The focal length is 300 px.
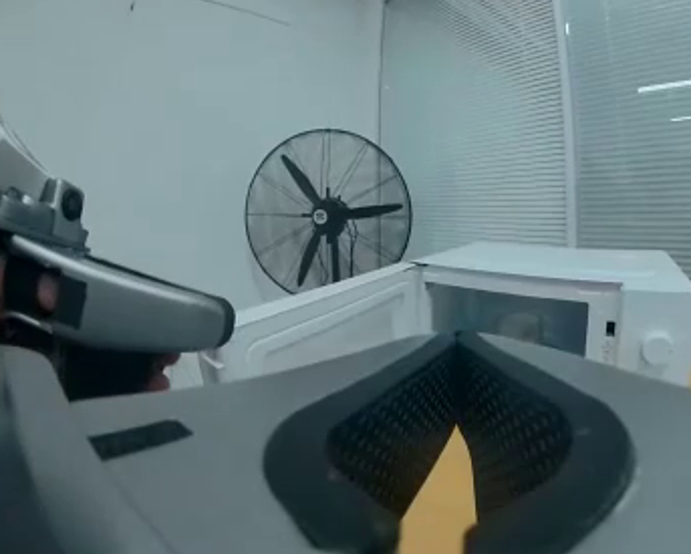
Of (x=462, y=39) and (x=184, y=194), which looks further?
(x=184, y=194)

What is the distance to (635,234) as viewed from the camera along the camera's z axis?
2.038ft

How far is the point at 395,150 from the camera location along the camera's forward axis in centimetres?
149.4

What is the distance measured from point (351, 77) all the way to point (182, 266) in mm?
1437

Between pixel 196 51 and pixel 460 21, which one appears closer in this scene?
pixel 460 21

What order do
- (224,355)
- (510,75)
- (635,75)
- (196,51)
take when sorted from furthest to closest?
(196,51)
(510,75)
(635,75)
(224,355)

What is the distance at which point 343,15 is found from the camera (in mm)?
1557

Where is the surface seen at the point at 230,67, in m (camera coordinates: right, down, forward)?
(-0.684, -1.029, 1.415)

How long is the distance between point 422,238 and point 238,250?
94.8 cm

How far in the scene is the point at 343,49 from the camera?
63.80 inches

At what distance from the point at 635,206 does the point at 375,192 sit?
41.64 inches

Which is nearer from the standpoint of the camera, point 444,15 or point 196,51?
point 444,15

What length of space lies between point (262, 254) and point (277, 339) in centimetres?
121.9

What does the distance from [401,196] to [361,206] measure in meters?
0.215

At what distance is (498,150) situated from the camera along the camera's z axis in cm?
97.8

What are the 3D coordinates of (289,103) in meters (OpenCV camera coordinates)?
(-0.370, -0.934, 1.591)

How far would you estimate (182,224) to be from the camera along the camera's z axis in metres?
1.522

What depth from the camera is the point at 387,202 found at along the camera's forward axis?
134.1 cm

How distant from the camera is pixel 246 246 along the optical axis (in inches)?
66.46

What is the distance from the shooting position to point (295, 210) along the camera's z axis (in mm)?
1428

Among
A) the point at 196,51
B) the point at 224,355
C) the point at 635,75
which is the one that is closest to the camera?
the point at 224,355

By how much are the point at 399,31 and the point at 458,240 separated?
123.4cm

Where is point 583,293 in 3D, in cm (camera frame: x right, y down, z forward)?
(30.8, 4.1, 33.4)
